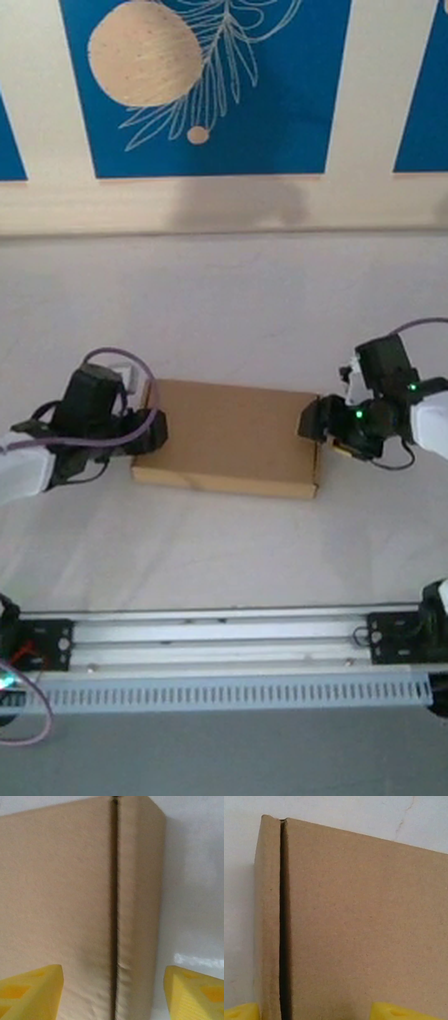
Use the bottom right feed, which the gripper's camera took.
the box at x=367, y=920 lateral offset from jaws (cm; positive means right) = 2.7
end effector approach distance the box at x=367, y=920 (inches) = 1.4
